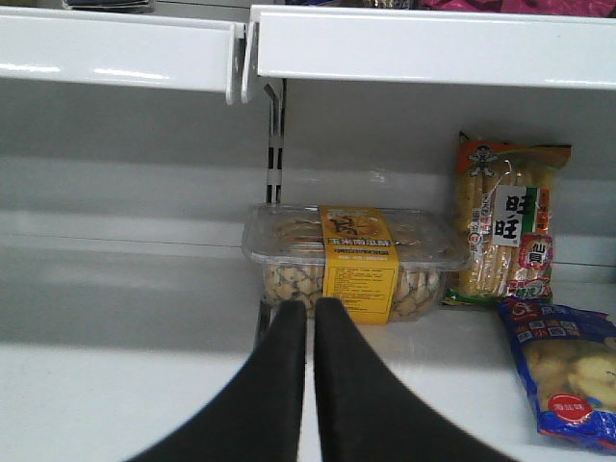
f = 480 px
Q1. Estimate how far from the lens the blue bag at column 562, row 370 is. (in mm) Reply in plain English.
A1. It's about 412 mm away.

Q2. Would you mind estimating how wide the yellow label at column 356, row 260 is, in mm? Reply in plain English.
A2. Somewhere near 72 mm.

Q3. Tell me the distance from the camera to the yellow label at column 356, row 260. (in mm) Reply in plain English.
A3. Roughly 470 mm from the viewpoint.

